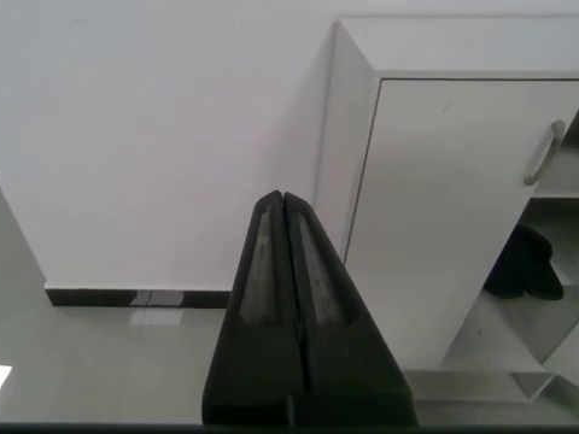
the point at column 107, row 133 camera range: 57 centimetres
the point at column 357, row 22 camera range: 45 centimetres
the point at column 23, row 315 camera range: 79 centimetres
the point at column 216, row 261 camera range: 80 centimetres
the point at column 146, row 345 camera range: 79 centimetres
the point at column 173, row 19 camera range: 48 centimetres
